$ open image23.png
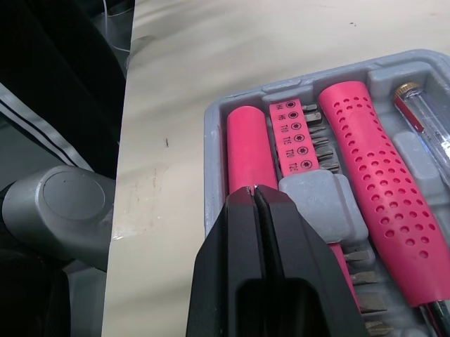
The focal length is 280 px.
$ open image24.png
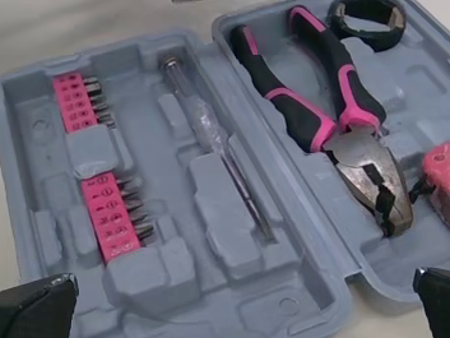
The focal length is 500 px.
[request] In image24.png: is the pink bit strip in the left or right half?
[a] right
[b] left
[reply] b
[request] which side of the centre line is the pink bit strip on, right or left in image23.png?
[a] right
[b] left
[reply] a
